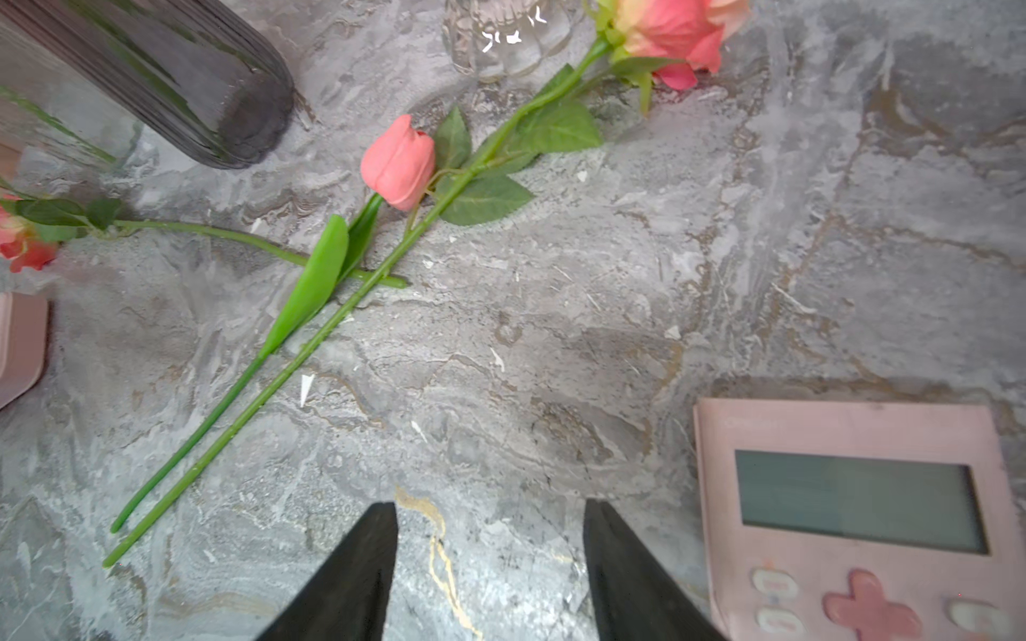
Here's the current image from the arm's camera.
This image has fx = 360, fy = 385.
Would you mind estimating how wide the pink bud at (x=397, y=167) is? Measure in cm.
The span of the pink bud at (x=397, y=167) from edge to edge is 4.2 cm.
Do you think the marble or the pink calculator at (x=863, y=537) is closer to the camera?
Out of the marble and the pink calculator at (x=863, y=537), closest to the camera is the pink calculator.
